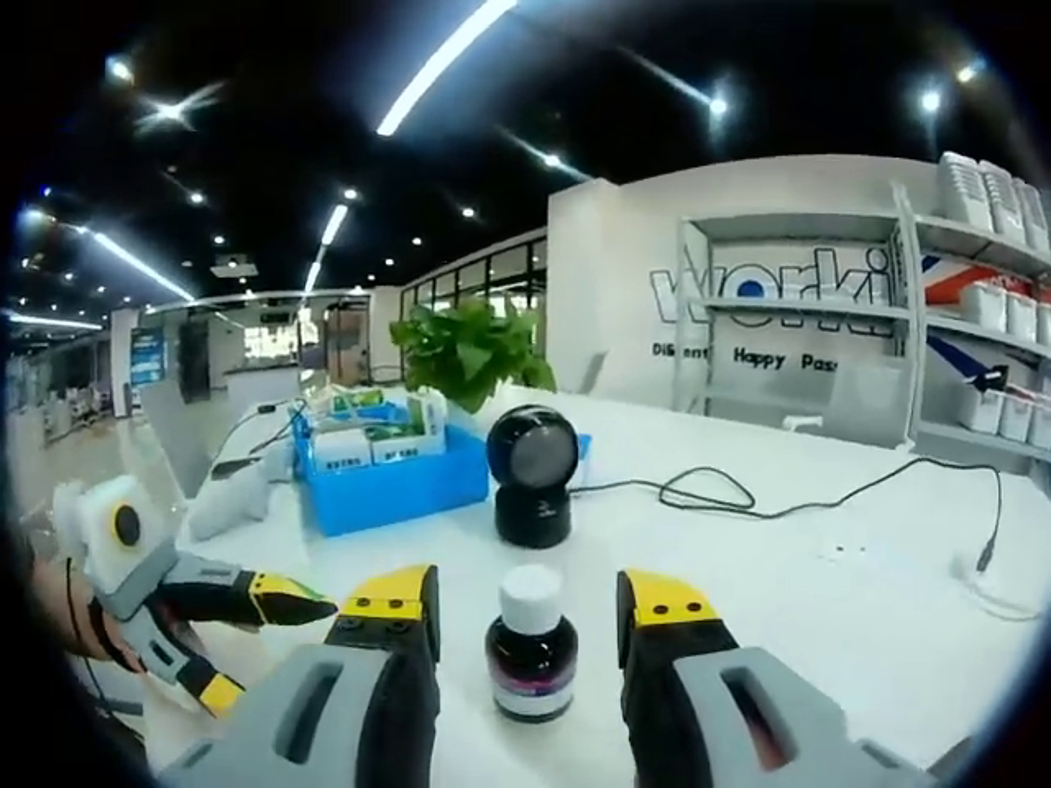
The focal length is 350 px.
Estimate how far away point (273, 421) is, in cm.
81.1
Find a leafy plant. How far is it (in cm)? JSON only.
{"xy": [462, 348], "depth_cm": 63.8}
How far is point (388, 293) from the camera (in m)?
6.220
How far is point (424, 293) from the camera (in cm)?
627.0
